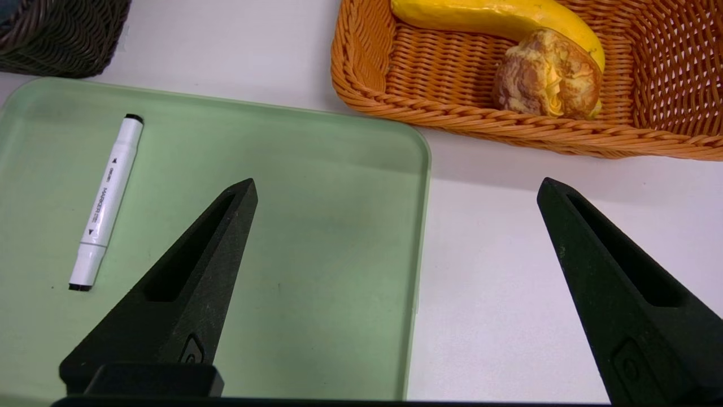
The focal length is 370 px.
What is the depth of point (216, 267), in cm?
8.6
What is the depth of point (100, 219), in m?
0.295
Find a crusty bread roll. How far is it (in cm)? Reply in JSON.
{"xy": [548, 78], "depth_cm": 26.1}
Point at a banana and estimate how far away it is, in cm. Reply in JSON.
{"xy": [508, 18], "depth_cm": 31.3}
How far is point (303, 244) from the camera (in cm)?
30.6
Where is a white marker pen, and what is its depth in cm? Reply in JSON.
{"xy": [106, 204], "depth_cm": 29.8}
